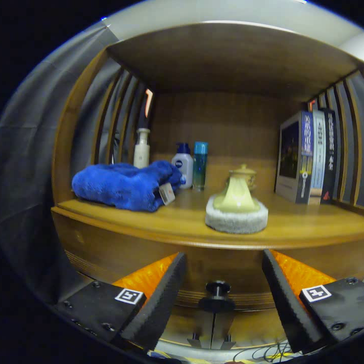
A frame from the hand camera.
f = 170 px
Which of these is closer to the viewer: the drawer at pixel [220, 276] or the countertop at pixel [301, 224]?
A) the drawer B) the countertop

A

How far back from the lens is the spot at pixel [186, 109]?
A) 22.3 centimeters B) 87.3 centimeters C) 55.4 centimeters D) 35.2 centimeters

C

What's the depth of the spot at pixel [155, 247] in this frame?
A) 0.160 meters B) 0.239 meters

A

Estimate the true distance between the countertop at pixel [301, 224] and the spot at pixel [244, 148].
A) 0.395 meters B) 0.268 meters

A

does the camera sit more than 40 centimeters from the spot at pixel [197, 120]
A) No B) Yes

B

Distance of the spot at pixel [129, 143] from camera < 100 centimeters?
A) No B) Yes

B

